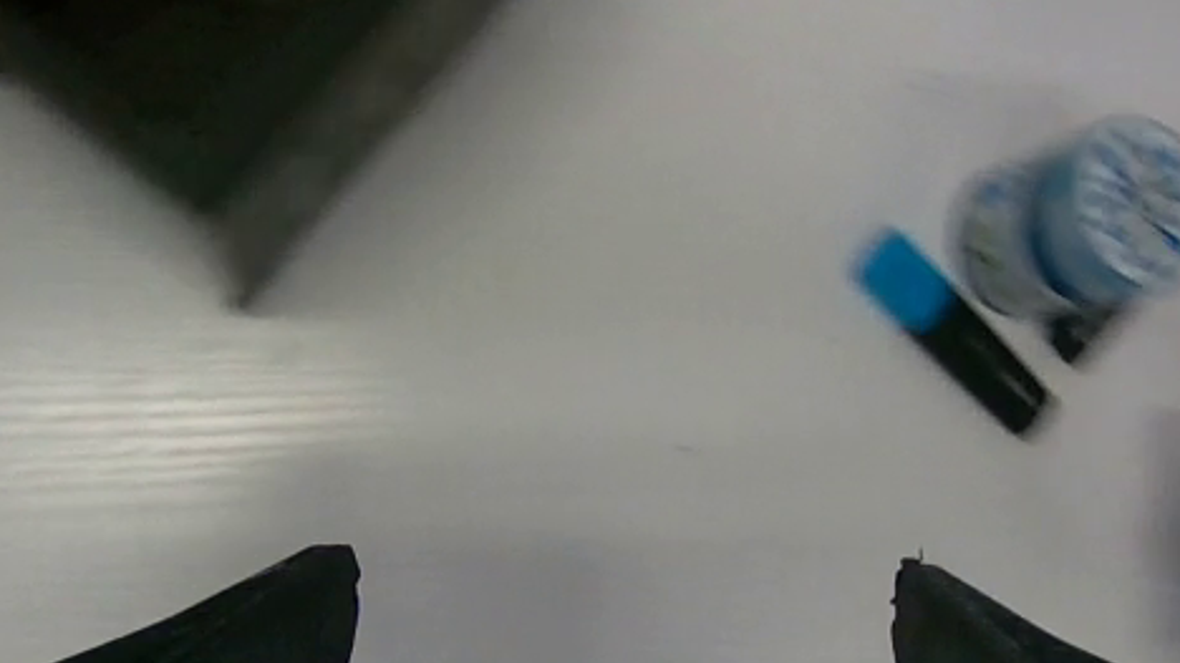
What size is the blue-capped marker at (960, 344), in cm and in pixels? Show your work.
Physical size ≈ 10.2 cm
Edge pixels: (870, 245), (1033, 424)
Apparent size = √((1033 - 870)² + (424 - 245)²) = 242 px
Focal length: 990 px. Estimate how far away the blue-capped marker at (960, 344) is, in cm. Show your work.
Depth = focal length × physical size / apparent size = 990 × 10.2 / 242 = 41.7 cm
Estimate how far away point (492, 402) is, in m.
0.34
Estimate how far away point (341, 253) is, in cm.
32.6
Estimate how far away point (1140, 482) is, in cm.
44.3
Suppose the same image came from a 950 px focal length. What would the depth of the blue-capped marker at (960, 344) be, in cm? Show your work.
Depth = focal length × physical size / apparent size = 950 × 10.2 / 242 = 40.0 cm
